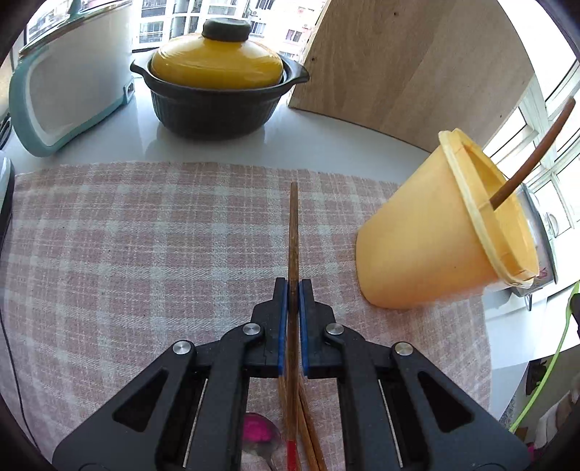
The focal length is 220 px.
Which sits in front relative to the camera, point (445,137) or the yellow lid at pixel (217,63)?
Answer: point (445,137)
Has the pink checked cloth at pixel (145,254) got more than 30 cm of space between it and the camera? Answer yes or no.
Answer: no
What's the distance from my viewpoint to the yellow holder at pixel (428,246)? Use cm.
Answer: 12.1 cm
distance camera point (246,145)
Use cm.
Answer: 23.3 cm
What distance is point (318,111) from the camera at? Use cm.
Answer: 31.0 cm
Tell me which of point (160,94) and point (326,165) sits nearer to the lens.
Answer: point (160,94)
How far is point (478,236) from me, looking through this camera? Use cm.
Answer: 8.0 cm
Depth estimate for point (248,244), please. Use cm.
Answer: 18.1 cm
